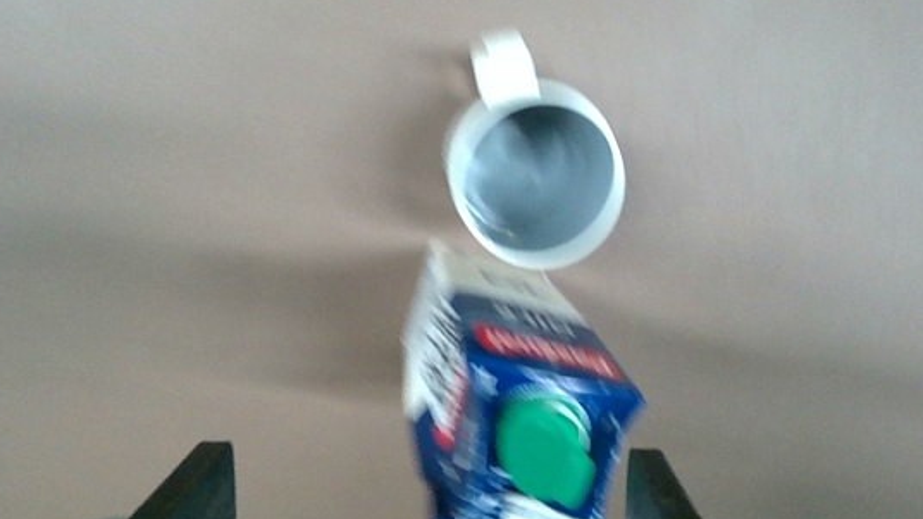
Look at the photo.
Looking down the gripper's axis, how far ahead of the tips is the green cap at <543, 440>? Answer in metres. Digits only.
0.049
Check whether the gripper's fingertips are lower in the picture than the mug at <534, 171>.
yes
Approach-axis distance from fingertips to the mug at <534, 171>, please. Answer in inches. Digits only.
10.1
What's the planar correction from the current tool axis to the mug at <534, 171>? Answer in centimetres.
right 4.7 / up 7.7
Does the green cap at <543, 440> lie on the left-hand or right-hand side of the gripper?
right
